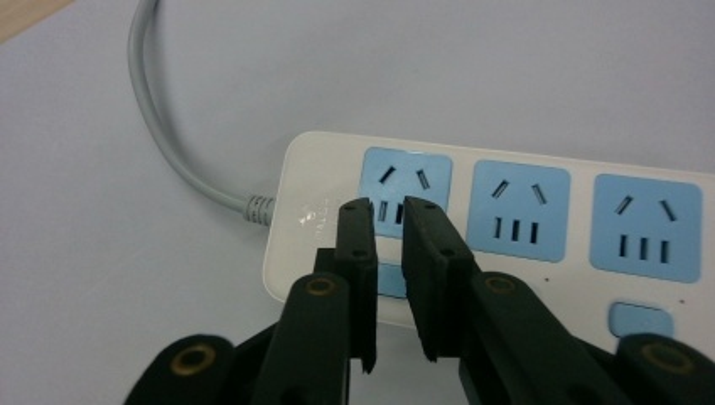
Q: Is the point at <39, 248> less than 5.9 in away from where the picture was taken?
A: no
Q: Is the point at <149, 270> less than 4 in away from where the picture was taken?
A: no
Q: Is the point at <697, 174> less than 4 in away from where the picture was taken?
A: no
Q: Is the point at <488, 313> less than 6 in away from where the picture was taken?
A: yes
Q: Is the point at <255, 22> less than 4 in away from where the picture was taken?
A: no
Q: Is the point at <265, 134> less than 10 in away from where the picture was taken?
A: yes
